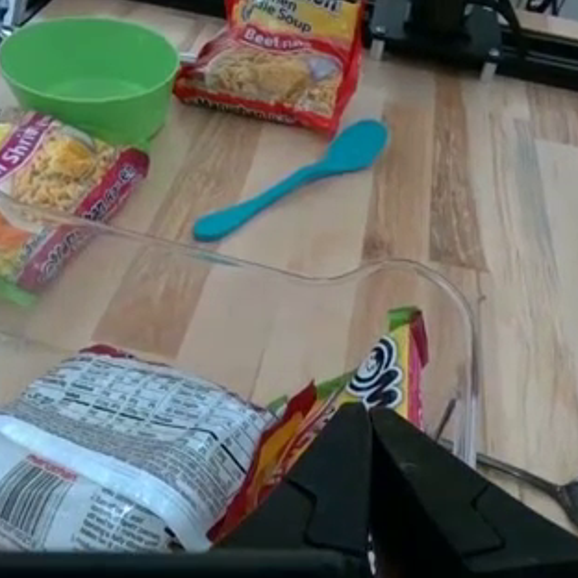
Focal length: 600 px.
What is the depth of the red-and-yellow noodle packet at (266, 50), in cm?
47.2
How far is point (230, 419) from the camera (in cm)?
20.8
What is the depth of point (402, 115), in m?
0.506
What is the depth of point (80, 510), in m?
0.189
